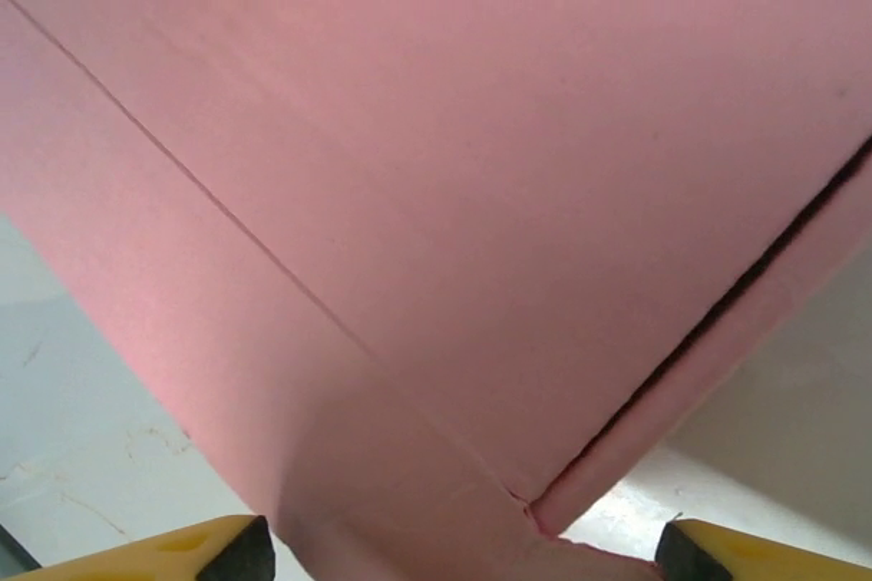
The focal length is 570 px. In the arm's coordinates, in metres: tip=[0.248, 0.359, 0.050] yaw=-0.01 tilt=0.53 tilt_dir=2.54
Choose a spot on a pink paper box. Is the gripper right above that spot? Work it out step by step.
Pink paper box: pixel (284, 169)
Where the gripper would land: (464, 544)
Error right in the image ≈ -0.028 m
Error up in the image ≈ 0.061 m
Image right, in the arm's axes = (cos(yaw), sin(yaw)) = (cos(-0.01), sin(-0.01)) = (1.000, -0.010)
Image up, in the arm's axes = (-sin(yaw), cos(yaw)) = (0.010, 1.000)
Move = error right × image right + error up × image up = -0.028 × (1.000, -0.010) + 0.061 × (0.010, 1.000) = (-0.027, 0.061) m
Goal = tip + move = (0.248, 0.359) + (-0.027, 0.061) = (0.221, 0.420) m
Length of the move = √((-0.027)² + 0.061²) = 0.067 m
Lined up (within 0.02 m)? 0.067 ≥ 0.02, so no
